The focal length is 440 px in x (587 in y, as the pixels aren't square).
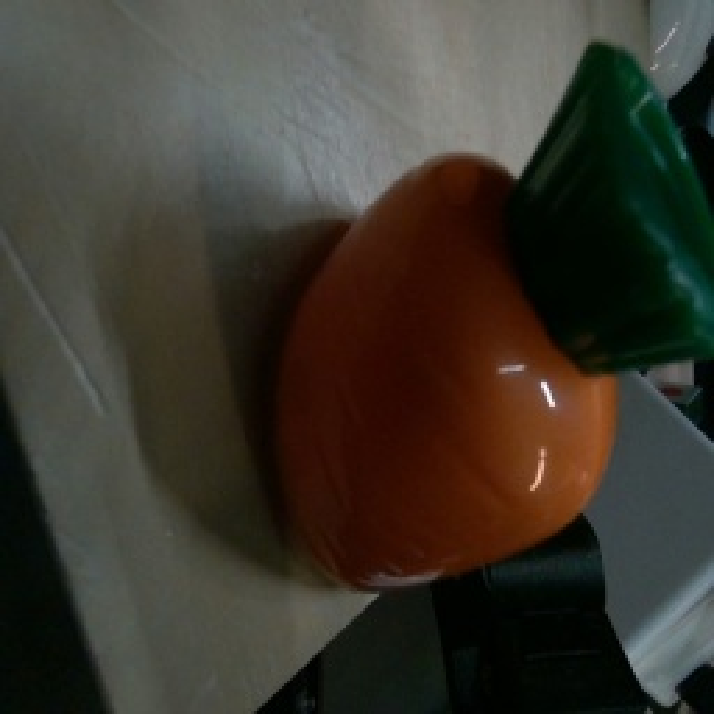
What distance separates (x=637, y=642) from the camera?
0.136 metres

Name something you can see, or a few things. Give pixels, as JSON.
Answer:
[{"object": "board", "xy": [140, 252]}]

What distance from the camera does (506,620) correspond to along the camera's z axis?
7.2 cm

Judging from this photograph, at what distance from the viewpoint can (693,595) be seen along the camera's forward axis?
0.132 m
